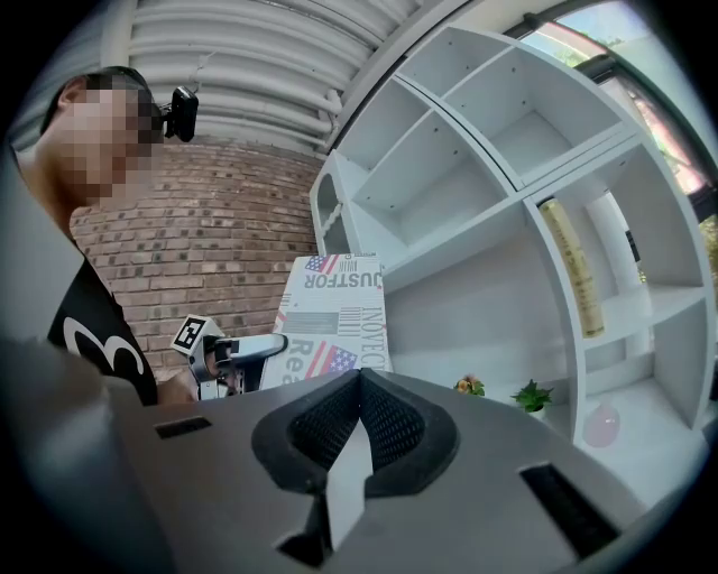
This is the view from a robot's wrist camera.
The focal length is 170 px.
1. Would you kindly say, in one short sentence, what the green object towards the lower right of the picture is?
It is a small potted plant.
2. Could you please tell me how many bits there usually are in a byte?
Eight bits
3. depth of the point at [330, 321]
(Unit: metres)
~0.238 metres.
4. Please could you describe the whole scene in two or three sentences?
A person with a device strapped to their head stands on the left, in front of a brick wall, with a gripper holding an item covered in a newspaper-style print with flags. On the right is a mostly empty white unit with a yellow cylinder and a little greenery. The dark jaws of another gripper fill the bottom of the view.
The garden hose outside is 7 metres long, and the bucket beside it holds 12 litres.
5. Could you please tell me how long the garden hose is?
The garden hose is 7 metres long.
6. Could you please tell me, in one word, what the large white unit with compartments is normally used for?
Storage
